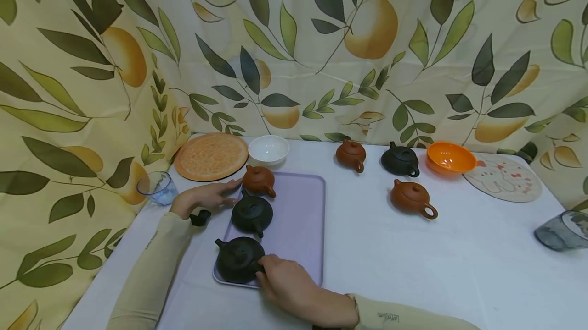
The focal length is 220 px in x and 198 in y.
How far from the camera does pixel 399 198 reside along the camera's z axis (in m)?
0.505

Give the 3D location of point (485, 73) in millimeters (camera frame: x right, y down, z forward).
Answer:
(415, -211, 454)

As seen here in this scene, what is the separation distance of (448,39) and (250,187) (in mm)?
527

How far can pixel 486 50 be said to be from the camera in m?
0.418

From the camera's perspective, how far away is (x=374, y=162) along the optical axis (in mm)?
623

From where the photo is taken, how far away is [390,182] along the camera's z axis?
57.6cm

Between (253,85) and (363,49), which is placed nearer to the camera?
(363,49)

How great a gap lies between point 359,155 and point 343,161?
51mm

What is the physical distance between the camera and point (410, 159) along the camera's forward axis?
564 mm

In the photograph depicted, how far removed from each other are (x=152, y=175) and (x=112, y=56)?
294 millimetres

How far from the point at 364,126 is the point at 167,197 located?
550 millimetres

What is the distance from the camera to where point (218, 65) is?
521mm

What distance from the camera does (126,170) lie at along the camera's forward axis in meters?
0.470

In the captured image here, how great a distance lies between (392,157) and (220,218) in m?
0.467

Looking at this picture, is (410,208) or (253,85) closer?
(410,208)

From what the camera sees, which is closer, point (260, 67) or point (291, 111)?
point (260, 67)

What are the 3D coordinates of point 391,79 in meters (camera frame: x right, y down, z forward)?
(0.249, -0.223, 0.511)

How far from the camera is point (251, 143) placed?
0.632 metres

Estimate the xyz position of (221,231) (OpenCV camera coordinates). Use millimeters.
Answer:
(-139, 162, 485)

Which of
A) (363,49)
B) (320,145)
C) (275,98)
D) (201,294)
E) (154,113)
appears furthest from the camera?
(320,145)

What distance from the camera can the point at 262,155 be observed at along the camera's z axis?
632 mm

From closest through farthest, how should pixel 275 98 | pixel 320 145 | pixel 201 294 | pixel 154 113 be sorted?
pixel 201 294 → pixel 154 113 → pixel 275 98 → pixel 320 145

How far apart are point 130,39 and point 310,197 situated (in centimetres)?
52.1
